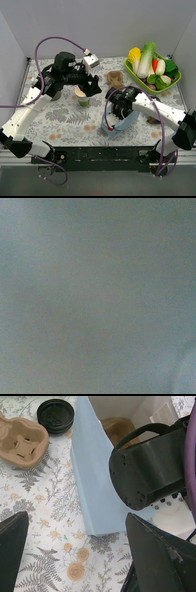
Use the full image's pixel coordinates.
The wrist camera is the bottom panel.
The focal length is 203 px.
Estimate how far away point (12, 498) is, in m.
0.477
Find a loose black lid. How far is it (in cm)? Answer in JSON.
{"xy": [55, 416], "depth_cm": 50.8}
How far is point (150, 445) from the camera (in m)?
0.150
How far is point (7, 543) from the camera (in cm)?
10.8
